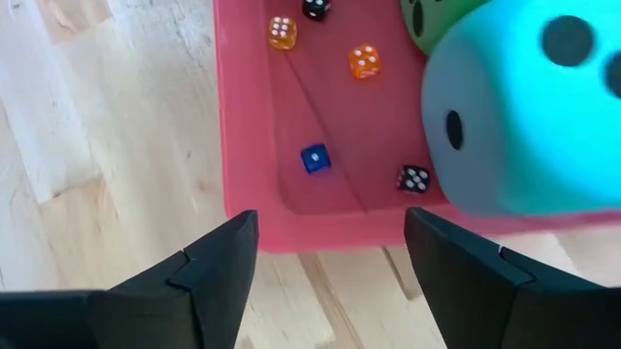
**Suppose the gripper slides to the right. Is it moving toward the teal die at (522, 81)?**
Yes

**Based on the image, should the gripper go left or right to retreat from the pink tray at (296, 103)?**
right

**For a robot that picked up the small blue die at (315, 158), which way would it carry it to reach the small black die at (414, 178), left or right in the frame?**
right

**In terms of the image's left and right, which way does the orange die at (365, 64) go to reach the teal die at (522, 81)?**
right

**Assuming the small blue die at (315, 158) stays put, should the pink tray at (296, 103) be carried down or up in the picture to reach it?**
down

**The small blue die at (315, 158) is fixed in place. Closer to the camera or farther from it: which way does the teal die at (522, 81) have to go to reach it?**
farther

